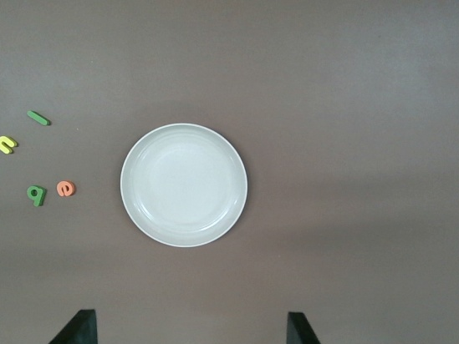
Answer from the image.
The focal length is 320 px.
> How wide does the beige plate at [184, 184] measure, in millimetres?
Approximately 200 millimetres.
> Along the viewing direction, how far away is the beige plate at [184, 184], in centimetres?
Maybe 52 centimetres.
